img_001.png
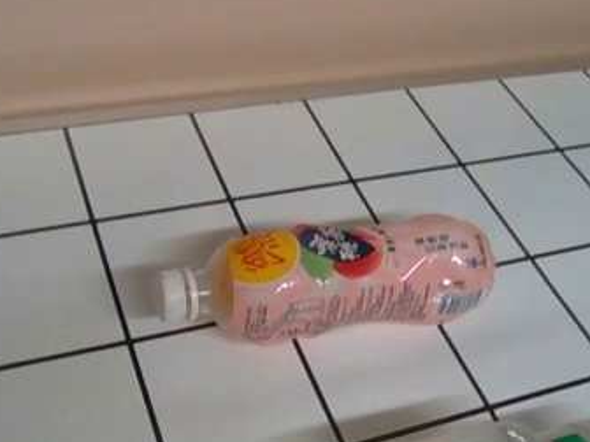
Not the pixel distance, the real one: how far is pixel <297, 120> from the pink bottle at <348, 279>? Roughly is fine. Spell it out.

twenty-two centimetres

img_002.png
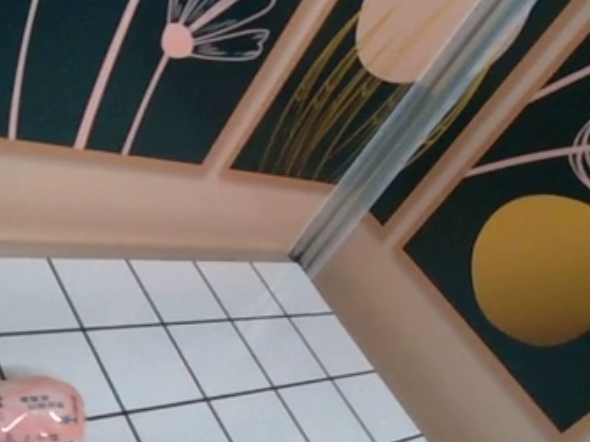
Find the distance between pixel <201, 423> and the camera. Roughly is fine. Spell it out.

sixty-five centimetres

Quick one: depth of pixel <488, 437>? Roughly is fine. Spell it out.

eighty-seven centimetres

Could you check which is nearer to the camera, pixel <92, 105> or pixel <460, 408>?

pixel <92, 105>

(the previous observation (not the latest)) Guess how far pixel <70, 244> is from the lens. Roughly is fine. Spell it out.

forty-five centimetres

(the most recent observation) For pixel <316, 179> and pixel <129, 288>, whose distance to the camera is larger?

pixel <316, 179>

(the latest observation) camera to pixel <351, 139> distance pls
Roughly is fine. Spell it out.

ninety-four centimetres

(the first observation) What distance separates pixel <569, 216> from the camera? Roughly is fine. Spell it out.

fifty-seven centimetres

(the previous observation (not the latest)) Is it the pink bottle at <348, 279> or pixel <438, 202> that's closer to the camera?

the pink bottle at <348, 279>

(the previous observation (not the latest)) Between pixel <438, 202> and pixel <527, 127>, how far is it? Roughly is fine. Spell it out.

fifteen centimetres

